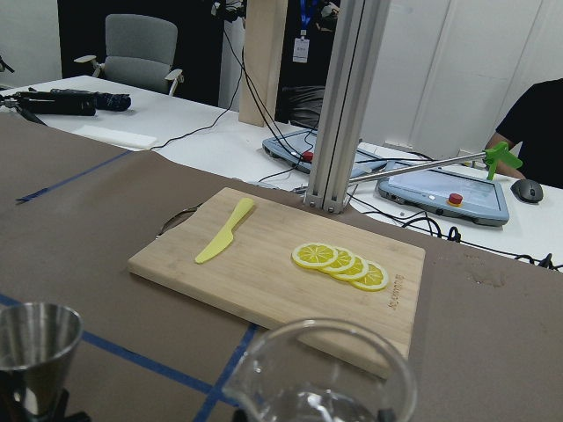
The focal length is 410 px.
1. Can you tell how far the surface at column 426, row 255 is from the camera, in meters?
0.605 meters
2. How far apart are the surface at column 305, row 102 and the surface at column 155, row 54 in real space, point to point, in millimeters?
1383 millimeters
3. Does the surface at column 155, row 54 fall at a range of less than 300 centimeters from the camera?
yes
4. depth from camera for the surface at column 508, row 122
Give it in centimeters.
159.9 centimeters
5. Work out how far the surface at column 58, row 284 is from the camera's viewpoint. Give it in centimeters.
45.9 centimeters
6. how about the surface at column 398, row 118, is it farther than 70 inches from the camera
yes
